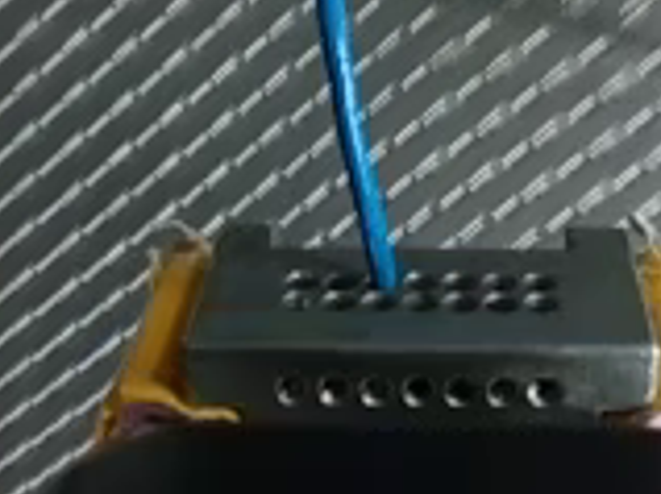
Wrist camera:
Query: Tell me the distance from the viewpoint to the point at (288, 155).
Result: 19.2 in
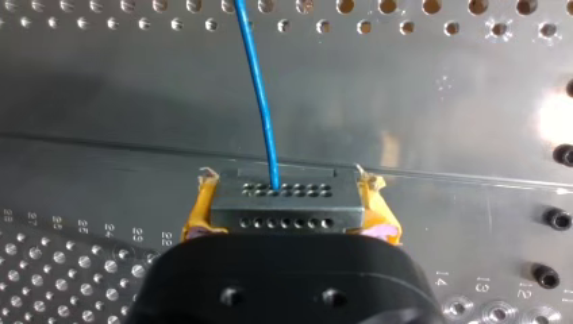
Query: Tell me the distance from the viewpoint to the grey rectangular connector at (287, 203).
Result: 4.5 in
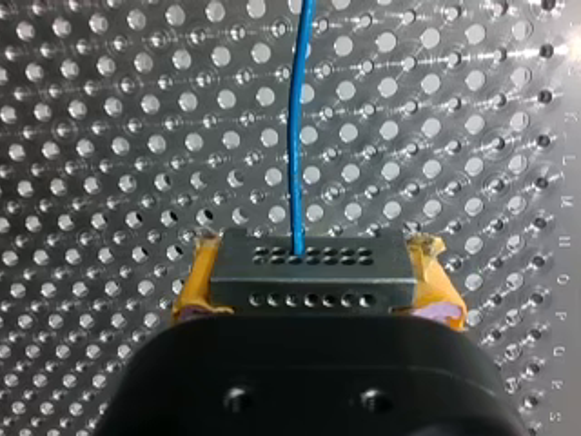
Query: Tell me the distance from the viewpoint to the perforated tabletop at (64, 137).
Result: 11.8 in
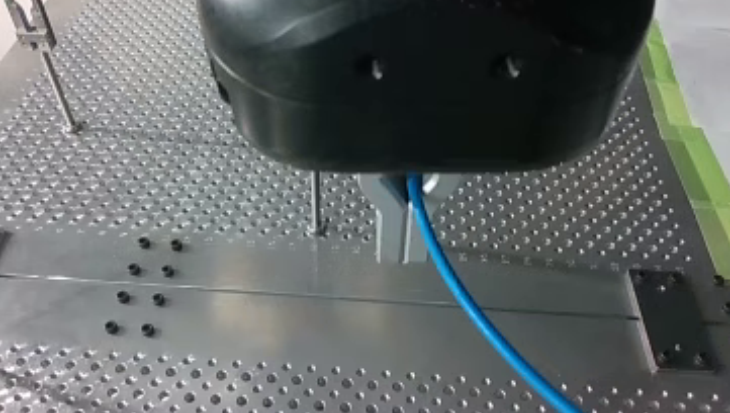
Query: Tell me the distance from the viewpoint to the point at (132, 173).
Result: 24.9 in
